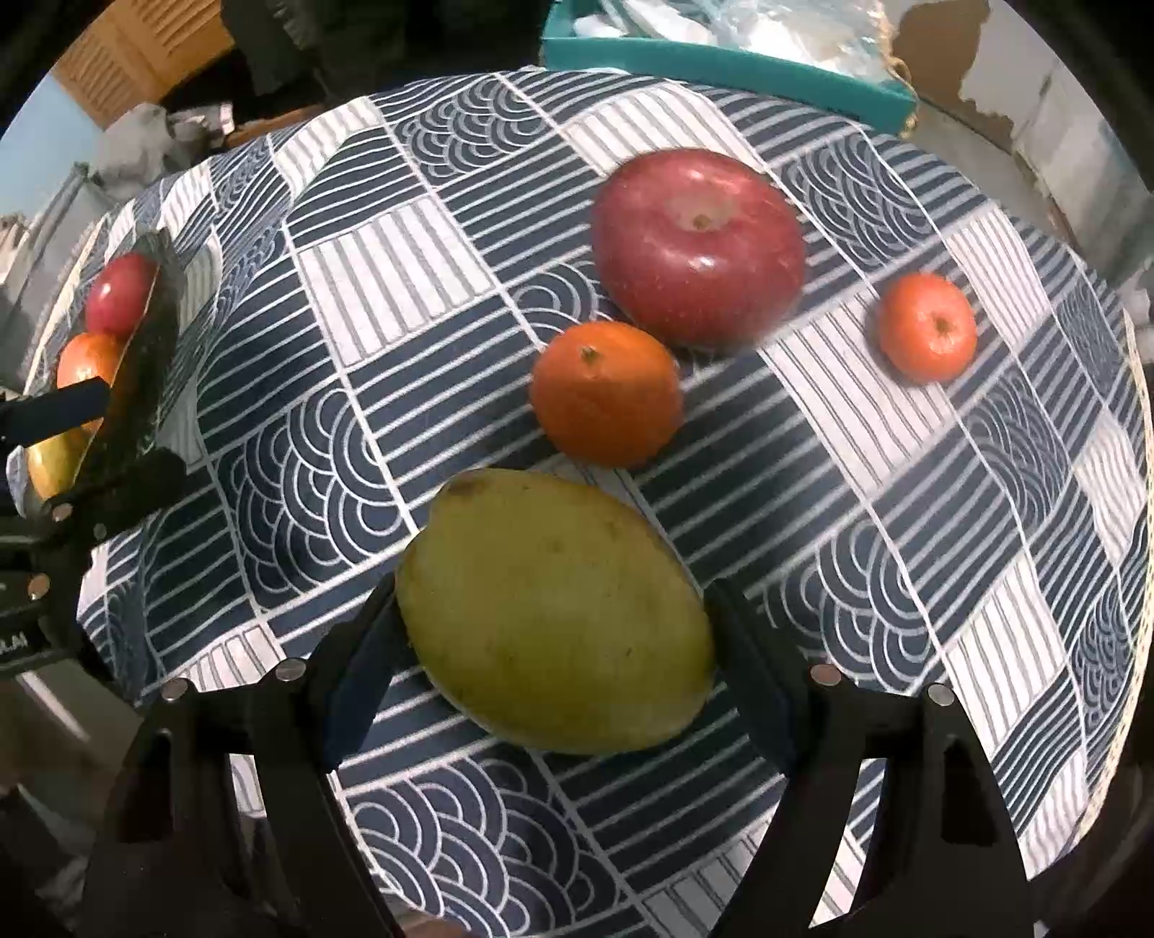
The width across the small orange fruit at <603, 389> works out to 44 millimetres.
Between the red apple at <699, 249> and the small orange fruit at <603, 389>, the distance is 49 millimetres.
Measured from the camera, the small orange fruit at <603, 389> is 118 millimetres away.
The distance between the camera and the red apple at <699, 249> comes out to 109 millimetres.
